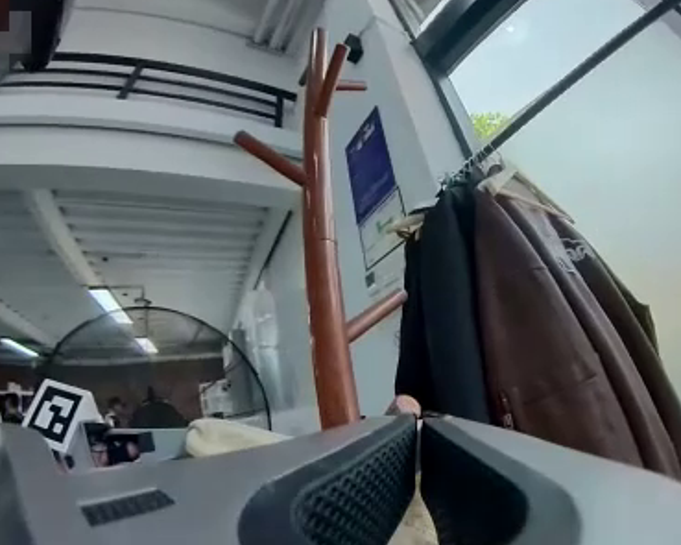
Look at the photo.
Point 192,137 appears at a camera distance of 168.4 cm.
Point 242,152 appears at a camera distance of 182.1 cm.
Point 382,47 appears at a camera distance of 113.9 cm.
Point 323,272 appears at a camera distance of 25.6 cm.
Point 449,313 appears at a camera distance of 31.0 cm.
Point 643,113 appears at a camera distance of 43.9 cm.
